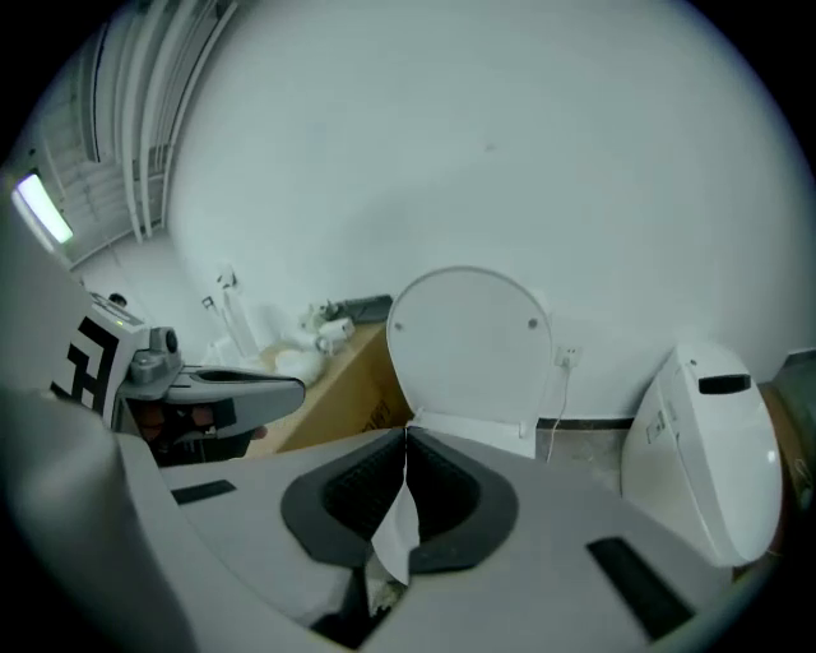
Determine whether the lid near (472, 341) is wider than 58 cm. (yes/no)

No.

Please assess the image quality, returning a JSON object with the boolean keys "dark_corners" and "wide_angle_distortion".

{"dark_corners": true, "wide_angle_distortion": true}

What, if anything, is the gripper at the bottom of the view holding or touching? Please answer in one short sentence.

The gripper's dark fingers are close together, and a white piece of material is visible at or just below them, although it is unclear whether it is being held.

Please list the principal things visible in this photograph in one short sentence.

The view includes a raised white toilet lid, a second white rounded unit on the right, a cardboard box with items on top, a wall outlet with a cord, a second gripper device, and a ceiling light.

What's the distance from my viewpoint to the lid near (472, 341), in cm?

39.4 cm.

